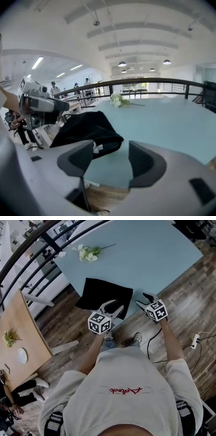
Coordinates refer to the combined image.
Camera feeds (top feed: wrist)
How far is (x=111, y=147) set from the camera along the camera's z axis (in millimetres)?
185

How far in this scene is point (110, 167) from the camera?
0.140m

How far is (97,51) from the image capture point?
3512 millimetres

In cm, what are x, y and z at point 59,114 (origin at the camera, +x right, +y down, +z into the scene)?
(-16.3, 2.0, 18.5)

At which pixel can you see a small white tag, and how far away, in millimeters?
[97,148], 183 millimeters

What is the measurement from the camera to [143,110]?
434 mm

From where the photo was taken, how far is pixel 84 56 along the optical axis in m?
2.431

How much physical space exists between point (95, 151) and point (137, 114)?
13.34 inches

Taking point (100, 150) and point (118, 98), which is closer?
point (100, 150)

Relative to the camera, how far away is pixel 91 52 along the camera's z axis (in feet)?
9.537

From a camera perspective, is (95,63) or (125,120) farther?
(95,63)

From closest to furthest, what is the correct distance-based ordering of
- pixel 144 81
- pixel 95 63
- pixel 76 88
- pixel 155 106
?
pixel 155 106
pixel 144 81
pixel 76 88
pixel 95 63

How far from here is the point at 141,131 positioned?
0.252 meters

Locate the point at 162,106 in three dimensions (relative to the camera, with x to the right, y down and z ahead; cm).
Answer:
(46.7, -1.4, 44.0)

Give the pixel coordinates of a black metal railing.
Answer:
(153, 81)

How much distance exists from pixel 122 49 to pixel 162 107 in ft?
17.229

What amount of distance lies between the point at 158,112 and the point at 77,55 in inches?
122.09

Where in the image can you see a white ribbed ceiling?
(145, 38)

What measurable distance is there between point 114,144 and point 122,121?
0.175 meters

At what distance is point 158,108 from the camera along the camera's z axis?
0.419m
